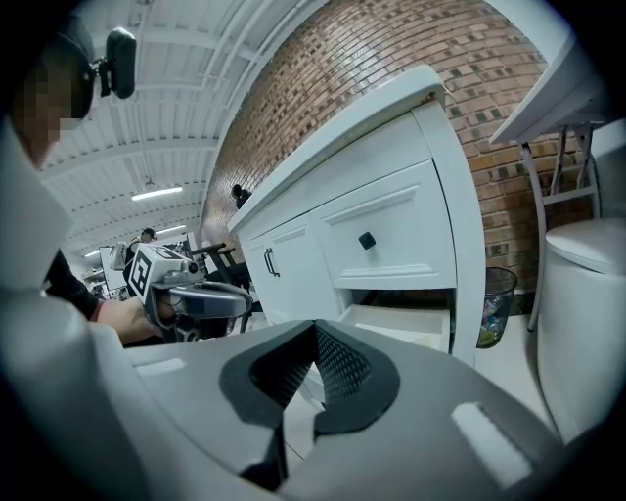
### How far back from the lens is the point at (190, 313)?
14.2 cm

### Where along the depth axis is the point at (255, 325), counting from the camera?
114.2 cm

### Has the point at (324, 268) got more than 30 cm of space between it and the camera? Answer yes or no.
Yes

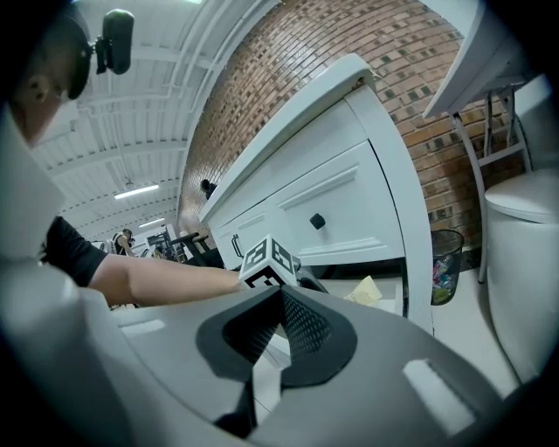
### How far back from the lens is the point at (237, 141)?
111.3 cm

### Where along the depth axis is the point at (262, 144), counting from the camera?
28.9 cm

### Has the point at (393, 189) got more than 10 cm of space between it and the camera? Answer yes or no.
Yes

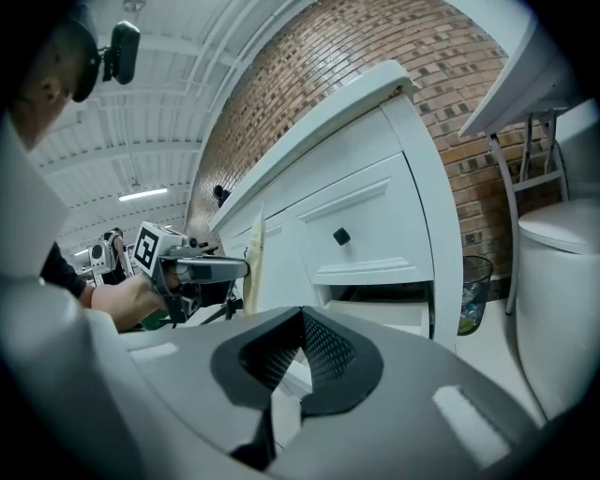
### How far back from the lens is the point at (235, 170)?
138.7 cm

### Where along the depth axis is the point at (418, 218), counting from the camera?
18.7 cm

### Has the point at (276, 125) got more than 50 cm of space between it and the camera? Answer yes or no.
Yes

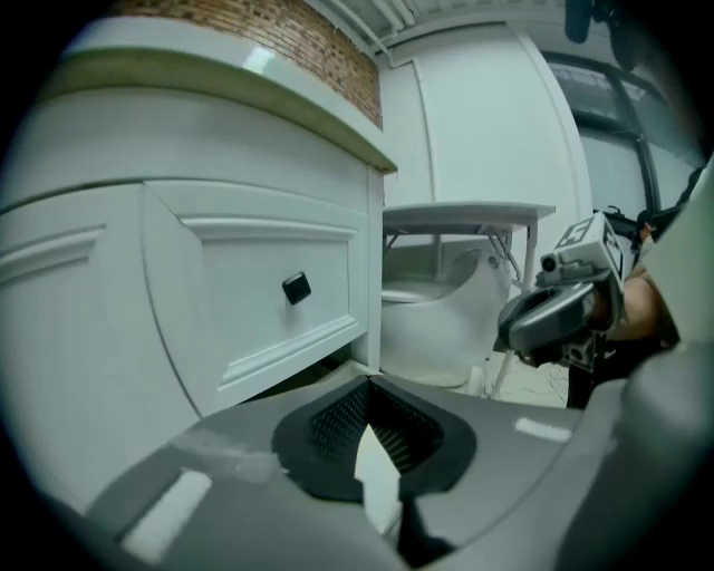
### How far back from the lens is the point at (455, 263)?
78.7 cm

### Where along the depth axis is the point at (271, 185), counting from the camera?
15.0 cm

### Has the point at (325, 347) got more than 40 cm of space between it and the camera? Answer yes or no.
No

